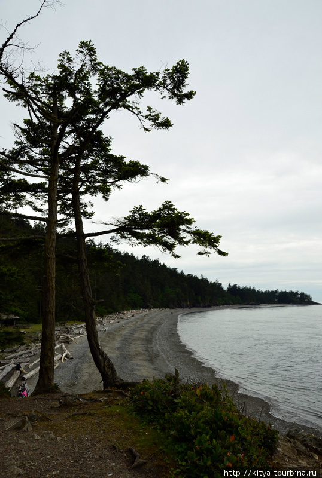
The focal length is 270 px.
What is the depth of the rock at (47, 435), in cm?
535.9
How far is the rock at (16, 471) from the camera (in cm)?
414.5
